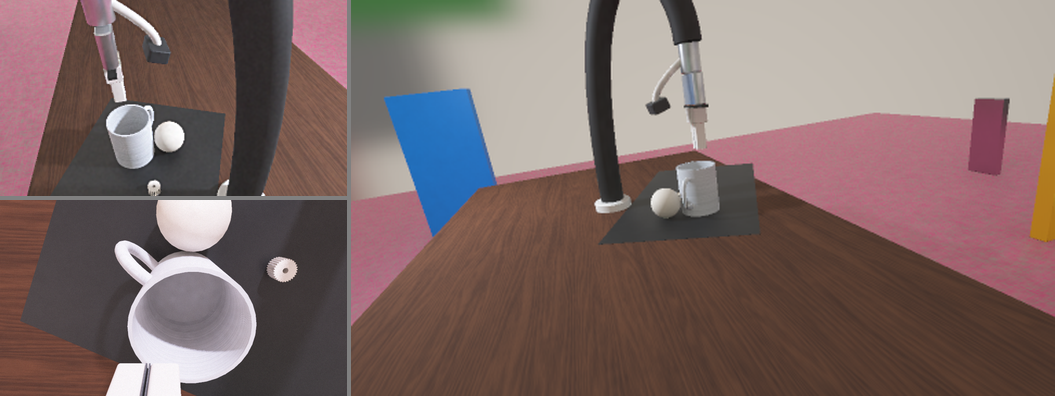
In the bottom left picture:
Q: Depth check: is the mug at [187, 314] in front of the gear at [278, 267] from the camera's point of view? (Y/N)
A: N
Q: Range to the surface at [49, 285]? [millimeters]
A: 242 mm
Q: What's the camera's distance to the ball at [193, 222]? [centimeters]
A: 15.7 cm
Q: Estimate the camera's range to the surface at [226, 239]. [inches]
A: 8.8 in
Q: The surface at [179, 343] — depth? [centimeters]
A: 20.2 cm
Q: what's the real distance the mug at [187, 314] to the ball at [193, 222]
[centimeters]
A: 11.8 cm
